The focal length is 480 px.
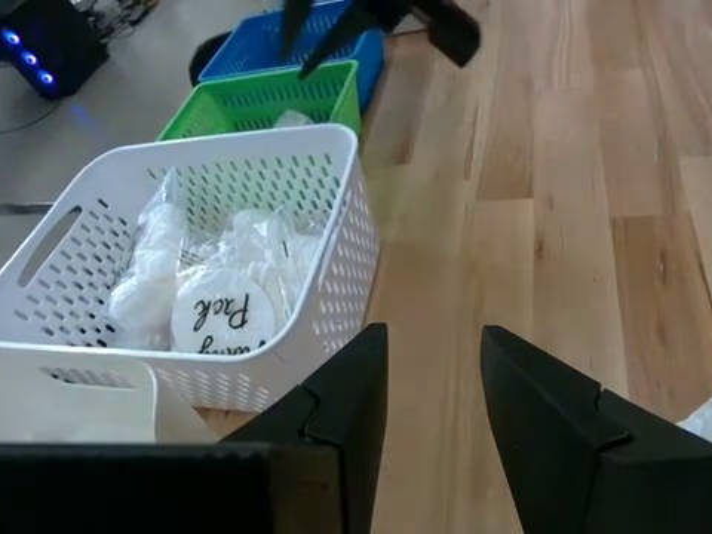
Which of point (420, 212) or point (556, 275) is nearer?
point (556, 275)

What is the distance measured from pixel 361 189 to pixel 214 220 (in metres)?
0.129

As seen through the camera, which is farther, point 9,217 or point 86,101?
point 86,101

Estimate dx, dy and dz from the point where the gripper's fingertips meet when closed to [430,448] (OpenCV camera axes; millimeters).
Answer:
(17, 67, 119)

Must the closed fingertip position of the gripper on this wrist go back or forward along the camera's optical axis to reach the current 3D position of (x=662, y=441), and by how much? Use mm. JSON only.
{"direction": "back", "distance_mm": 52}

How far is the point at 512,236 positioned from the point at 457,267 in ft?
0.131

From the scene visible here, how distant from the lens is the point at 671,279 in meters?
0.240

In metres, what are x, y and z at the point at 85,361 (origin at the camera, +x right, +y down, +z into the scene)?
(-0.120, 0.042, 0.222)

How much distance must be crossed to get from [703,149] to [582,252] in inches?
4.46

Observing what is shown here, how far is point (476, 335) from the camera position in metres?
0.257

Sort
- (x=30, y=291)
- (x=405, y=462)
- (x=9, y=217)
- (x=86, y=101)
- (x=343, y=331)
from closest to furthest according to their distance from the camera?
1. (x=405, y=462)
2. (x=343, y=331)
3. (x=30, y=291)
4. (x=9, y=217)
5. (x=86, y=101)

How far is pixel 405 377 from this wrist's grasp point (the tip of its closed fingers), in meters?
0.152

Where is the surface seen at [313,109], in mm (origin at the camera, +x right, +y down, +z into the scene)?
(-35, -133, 410)

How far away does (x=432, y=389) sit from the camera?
24.6cm

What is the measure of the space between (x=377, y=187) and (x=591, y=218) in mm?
152

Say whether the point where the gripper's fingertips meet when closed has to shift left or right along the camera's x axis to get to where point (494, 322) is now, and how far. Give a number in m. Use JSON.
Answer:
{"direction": "right", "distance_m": 0.057}

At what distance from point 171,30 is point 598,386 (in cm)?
393.3

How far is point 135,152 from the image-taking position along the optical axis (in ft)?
1.059

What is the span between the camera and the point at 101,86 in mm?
3084

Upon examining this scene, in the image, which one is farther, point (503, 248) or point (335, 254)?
point (503, 248)

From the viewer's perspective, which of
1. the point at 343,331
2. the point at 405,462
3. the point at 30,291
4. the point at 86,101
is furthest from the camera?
the point at 86,101

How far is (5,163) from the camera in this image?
277.0 cm

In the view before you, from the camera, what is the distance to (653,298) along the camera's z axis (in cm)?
23.6

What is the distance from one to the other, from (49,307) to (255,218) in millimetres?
131

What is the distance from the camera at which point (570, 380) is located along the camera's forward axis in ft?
0.244

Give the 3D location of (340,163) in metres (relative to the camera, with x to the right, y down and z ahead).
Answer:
(-0.009, -0.060, 0.283)

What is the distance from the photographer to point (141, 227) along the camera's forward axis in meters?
0.300
